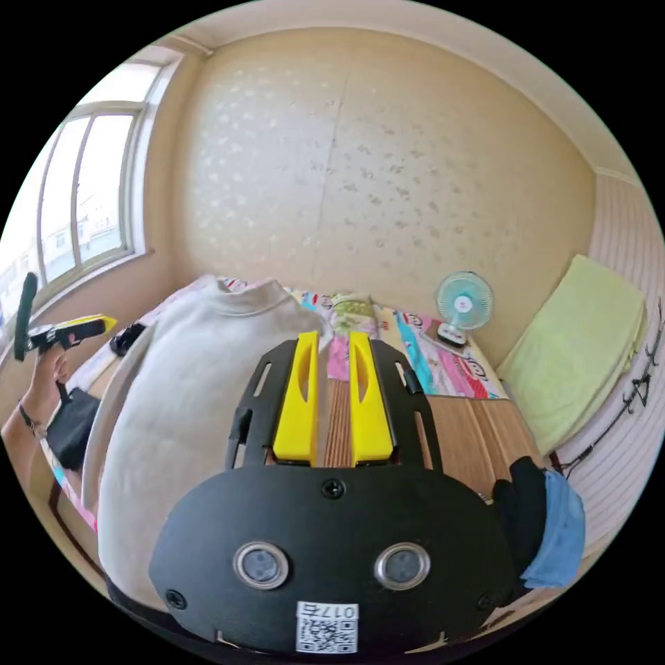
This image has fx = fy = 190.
<question>For this image, determine the depth of the small fan seen at (463, 304).</question>
<answer>108 cm</answer>
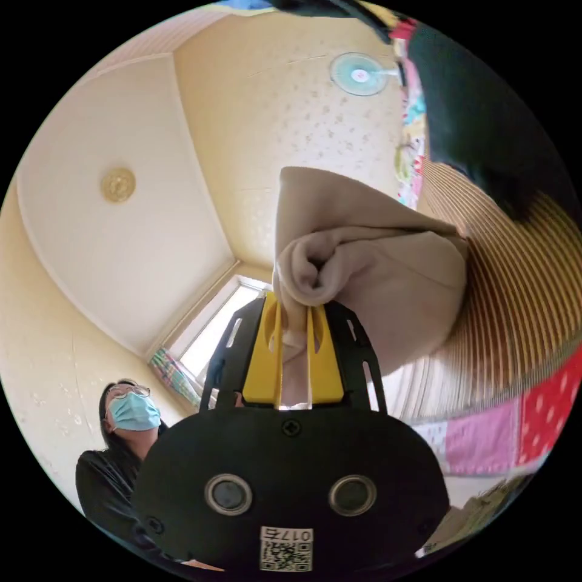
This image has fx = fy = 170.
<question>For this image, determine the depth of the surface at (160, 231).</question>
<answer>178 cm</answer>
